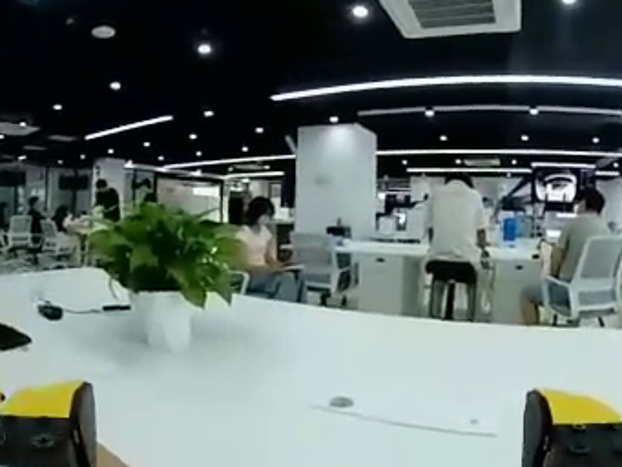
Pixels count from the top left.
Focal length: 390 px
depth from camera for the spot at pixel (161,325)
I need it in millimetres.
Approximately 788 mm.
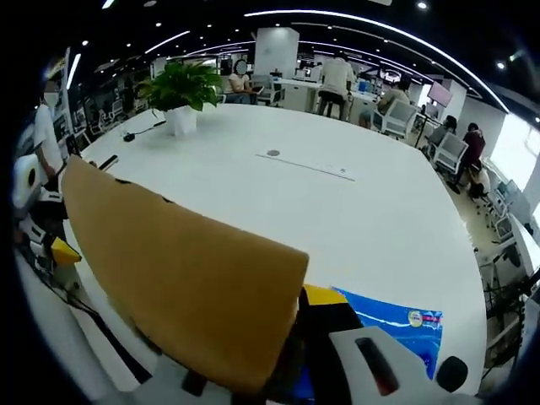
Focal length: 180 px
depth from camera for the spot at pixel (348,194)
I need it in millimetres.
Approximately 412 mm.
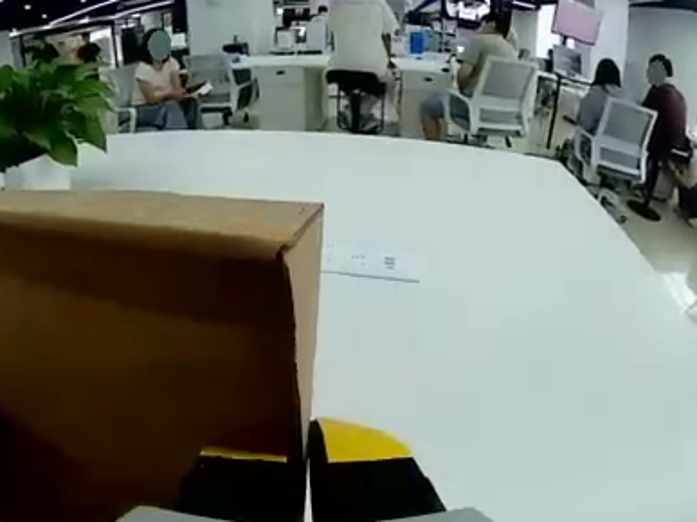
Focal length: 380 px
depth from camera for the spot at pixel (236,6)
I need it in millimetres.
Approximately 3979 mm.
